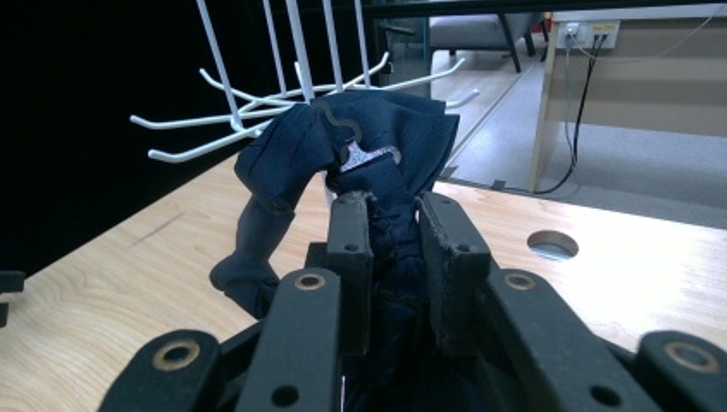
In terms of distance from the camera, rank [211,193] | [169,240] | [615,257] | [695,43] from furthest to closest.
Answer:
[695,43] → [211,193] → [169,240] → [615,257]

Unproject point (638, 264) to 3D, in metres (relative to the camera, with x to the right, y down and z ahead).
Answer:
(0.264, 0.056, 0.358)

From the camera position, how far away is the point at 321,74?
139.3 centimetres

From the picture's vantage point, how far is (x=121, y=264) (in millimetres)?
462

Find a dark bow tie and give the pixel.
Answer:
[360,154]

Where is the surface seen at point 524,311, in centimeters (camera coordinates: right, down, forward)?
(2.6, 1.7, 6.1)

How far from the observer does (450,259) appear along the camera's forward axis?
0.243 ft

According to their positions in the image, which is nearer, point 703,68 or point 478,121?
point 703,68

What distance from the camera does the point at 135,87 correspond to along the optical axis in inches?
42.48

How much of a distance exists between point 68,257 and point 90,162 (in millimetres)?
657

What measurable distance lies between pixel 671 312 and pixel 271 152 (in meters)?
0.369

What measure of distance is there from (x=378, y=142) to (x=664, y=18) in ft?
4.620

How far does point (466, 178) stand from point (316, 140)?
5.752 feet

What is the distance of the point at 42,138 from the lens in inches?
35.80

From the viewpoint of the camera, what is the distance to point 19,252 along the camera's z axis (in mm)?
924

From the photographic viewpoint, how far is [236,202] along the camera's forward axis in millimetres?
549

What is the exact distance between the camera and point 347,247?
77 millimetres

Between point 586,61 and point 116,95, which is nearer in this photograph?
point 116,95
